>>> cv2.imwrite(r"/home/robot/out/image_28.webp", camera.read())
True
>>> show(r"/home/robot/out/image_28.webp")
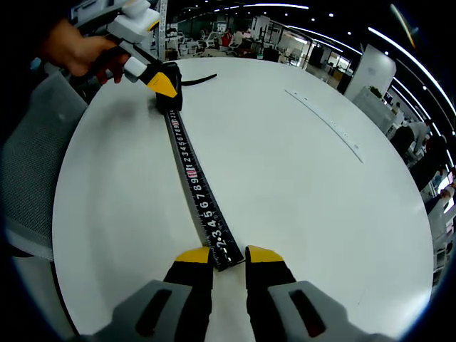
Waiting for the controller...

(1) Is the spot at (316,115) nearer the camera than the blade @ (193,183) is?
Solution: no
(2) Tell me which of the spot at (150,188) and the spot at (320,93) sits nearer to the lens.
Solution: the spot at (150,188)
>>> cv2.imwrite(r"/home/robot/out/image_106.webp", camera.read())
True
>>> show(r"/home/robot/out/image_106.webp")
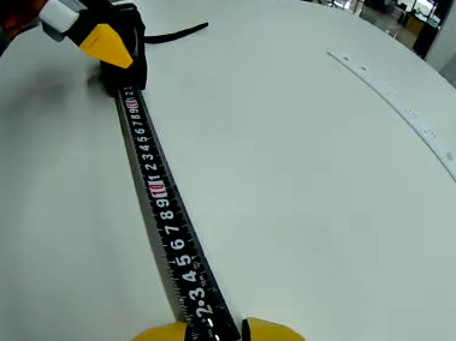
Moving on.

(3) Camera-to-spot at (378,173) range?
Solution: about 0.211 meters
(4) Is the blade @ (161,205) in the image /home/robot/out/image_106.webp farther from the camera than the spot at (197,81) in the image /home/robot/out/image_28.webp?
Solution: no
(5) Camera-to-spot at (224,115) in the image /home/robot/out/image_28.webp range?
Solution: about 0.246 meters
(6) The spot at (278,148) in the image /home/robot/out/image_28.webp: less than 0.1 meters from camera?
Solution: no
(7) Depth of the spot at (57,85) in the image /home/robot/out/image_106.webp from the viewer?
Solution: about 0.242 meters
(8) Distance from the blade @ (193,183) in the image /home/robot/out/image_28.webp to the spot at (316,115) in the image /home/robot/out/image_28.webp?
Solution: about 0.349 meters
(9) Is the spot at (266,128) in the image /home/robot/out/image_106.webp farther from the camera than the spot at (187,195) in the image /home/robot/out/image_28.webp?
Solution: yes
